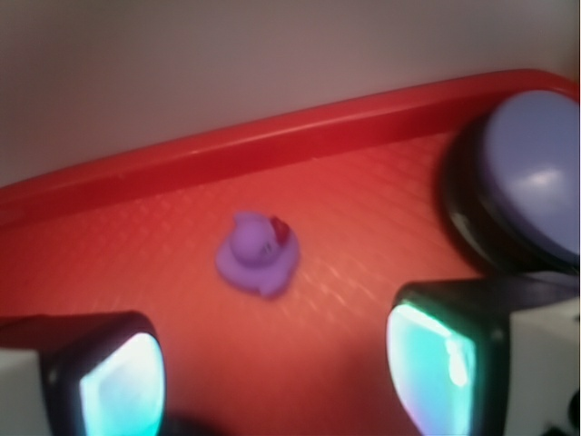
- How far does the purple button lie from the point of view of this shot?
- Close to 10.0 centimetres.
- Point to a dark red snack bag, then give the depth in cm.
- I can't spot any dark red snack bag.
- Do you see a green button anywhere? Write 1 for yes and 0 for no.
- 0
